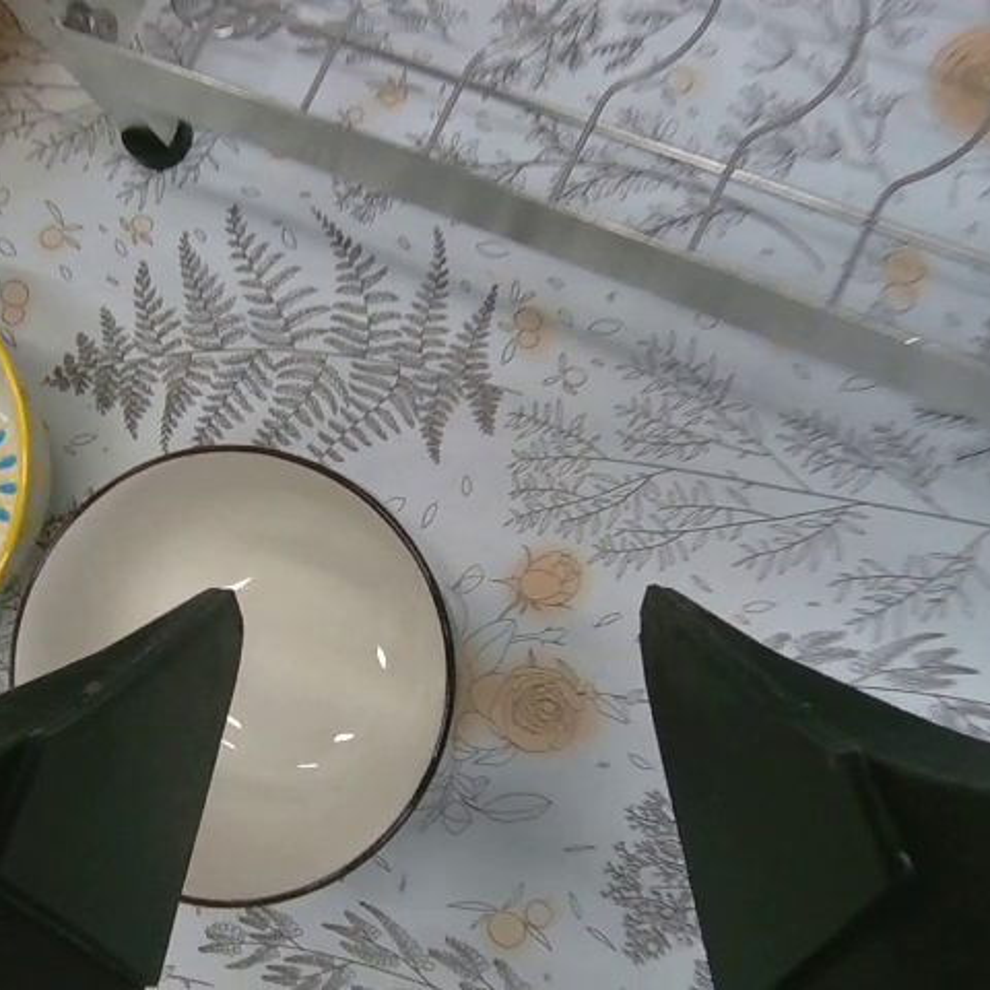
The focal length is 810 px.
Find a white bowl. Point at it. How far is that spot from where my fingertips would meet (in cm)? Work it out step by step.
Where the fingertips would meet: pixel (438, 608), depth ≈ 14.9 cm
White bowl: pixel (333, 743), depth ≈ 25.4 cm
Ahead = object depth − fingertip depth = 25.4 − 14.9 = 10.5 cm
Right of the fingertips ≈ -3.4 cm
Down from the fingertips ≈ 5.6 cm
Distance = √(ahead² + right² + down²) = √(10.5² + (-3.4)² + 5.6²) = 12.4 cm
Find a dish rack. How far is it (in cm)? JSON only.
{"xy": [786, 215], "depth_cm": 25.5}
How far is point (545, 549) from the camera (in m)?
0.254
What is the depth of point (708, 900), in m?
0.114
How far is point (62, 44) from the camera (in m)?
0.218
